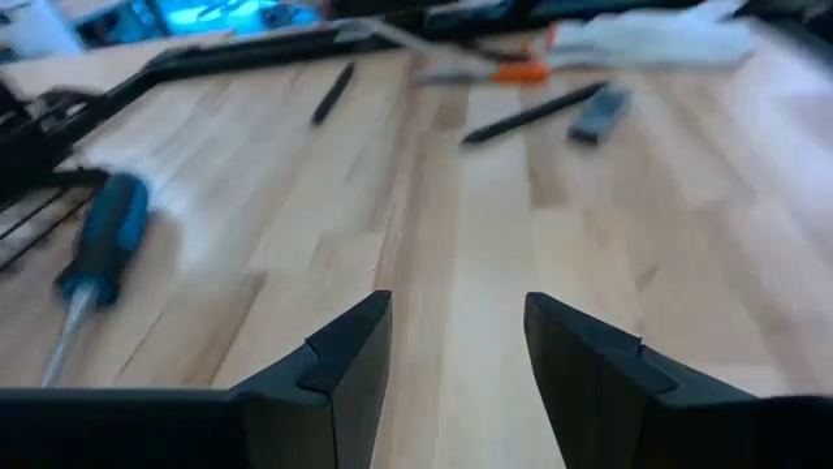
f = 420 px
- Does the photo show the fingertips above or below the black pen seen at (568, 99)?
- The fingertips appear below the black pen seen at (568, 99) in the photo.
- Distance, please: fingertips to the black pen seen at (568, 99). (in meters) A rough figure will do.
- 0.29 m, roughly.
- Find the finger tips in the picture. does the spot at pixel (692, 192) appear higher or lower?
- The spot at pixel (692, 192) is higher in the picture.
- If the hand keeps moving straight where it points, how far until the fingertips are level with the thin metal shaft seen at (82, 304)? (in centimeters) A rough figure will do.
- 11 cm in the pointing direction.
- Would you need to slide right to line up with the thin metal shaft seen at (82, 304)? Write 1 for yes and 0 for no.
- 0
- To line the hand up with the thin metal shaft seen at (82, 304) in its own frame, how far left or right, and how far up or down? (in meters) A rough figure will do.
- Shift 0.20 m left and 0.06 m down.
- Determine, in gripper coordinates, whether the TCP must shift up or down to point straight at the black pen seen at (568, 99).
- Move the gripper up.
